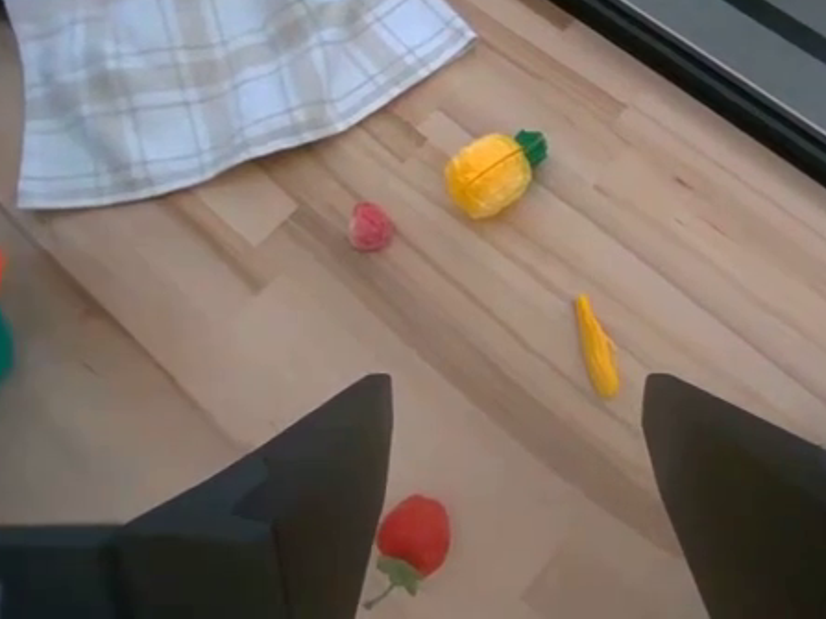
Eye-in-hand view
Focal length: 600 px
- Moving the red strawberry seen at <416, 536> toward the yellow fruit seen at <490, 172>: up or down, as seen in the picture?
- Up.
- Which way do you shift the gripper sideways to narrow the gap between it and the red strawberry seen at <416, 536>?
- Left.
